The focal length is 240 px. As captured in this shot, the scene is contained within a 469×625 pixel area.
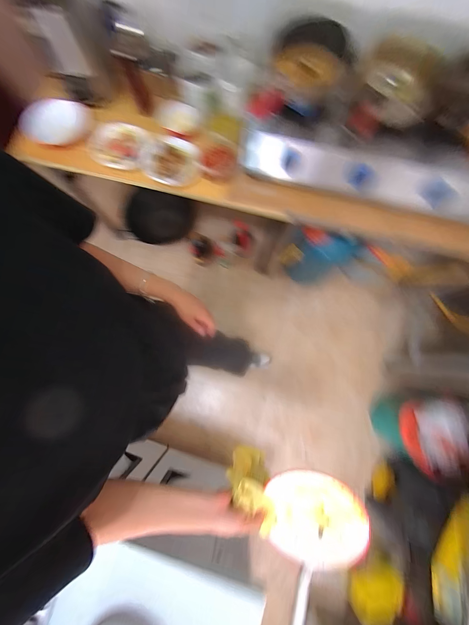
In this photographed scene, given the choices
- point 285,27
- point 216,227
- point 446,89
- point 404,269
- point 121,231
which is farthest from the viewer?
point 216,227

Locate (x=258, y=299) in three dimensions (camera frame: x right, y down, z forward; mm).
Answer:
(151, -81, 1477)

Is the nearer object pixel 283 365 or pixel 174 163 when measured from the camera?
pixel 174 163

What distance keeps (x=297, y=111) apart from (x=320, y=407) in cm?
127.0

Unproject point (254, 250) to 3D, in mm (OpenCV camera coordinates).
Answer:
(119, -365, 1399)

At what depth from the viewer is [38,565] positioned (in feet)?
0.686

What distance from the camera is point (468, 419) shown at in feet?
2.812

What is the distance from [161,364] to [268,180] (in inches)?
26.10

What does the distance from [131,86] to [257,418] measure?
60.18 inches

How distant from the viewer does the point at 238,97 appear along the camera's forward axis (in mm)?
737

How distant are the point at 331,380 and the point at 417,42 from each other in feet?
4.279

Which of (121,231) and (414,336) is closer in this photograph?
(414,336)

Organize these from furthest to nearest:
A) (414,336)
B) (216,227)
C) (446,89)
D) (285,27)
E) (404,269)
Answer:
(216,227) > (414,336) > (404,269) > (285,27) > (446,89)

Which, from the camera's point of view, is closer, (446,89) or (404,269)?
(446,89)

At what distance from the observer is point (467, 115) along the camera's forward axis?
0.637 m

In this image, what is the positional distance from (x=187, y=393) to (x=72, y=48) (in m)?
1.462

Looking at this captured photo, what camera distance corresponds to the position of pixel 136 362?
1.381ft

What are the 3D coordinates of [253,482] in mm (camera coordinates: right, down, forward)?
(37, 324, 450)

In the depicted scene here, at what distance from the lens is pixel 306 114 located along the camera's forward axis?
2.296ft

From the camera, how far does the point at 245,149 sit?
732mm

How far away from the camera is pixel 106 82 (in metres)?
0.798

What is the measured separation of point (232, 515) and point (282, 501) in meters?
0.096

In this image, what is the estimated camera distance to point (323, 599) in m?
1.108
